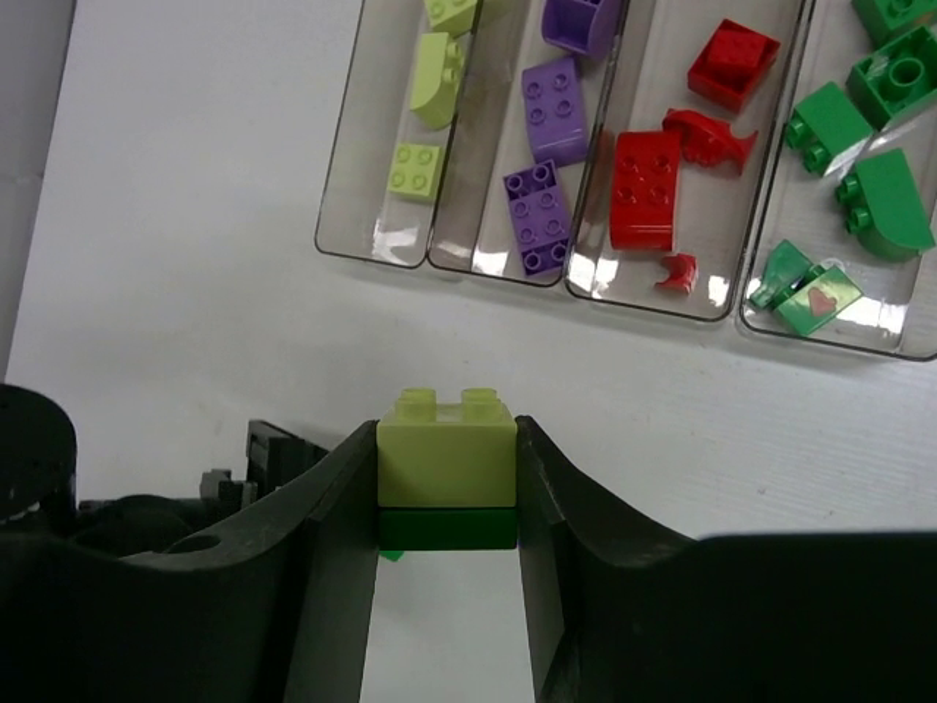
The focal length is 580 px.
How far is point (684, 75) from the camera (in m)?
0.32
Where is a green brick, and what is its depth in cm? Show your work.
Pixel: (444, 454)
Edges: (446, 404), (446, 507)
Apparent span = 507 − 404 = 103 px
Real span ≈ 2.5 cm
Distance = focal length × real span / apparent span = 580 × 2.5 / 103 = 14.1 cm
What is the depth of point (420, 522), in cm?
13.0
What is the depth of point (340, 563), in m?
0.09
